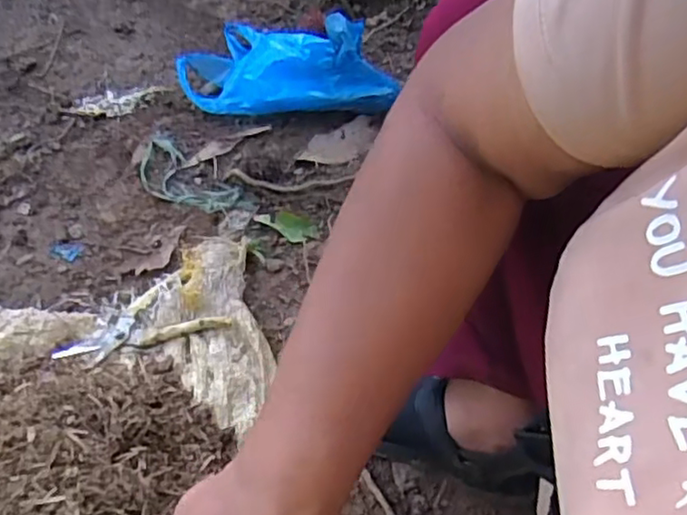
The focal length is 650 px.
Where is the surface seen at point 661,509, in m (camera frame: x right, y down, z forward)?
(0.100, 0.079, 0.202)

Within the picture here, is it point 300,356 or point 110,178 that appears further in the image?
point 110,178

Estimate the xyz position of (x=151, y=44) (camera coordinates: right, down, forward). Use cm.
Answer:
(-30.8, -34.1, 104.1)

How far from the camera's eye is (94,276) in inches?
30.44

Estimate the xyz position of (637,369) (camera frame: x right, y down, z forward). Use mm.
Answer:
(102, 39, 221)

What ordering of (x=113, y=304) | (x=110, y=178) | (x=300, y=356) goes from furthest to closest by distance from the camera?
(x=110, y=178), (x=113, y=304), (x=300, y=356)

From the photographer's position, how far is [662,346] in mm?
212

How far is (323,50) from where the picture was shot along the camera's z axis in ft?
2.910

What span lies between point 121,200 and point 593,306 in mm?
713

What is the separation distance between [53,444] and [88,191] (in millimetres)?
413

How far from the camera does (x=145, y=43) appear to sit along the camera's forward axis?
3.416 ft

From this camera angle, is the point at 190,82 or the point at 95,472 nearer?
the point at 95,472

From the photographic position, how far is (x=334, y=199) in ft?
2.754

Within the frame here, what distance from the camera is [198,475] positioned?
0.592 meters

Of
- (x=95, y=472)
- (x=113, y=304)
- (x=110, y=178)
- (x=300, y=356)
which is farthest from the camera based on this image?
(x=110, y=178)

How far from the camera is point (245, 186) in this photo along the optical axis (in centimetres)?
83.7

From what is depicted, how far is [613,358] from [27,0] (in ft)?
3.886

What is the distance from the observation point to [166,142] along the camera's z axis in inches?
35.11

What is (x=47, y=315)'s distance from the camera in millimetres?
714

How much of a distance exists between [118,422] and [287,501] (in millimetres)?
320

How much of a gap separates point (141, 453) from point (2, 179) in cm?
47.4

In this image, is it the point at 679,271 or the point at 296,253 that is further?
the point at 296,253

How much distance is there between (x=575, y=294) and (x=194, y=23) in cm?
98.7
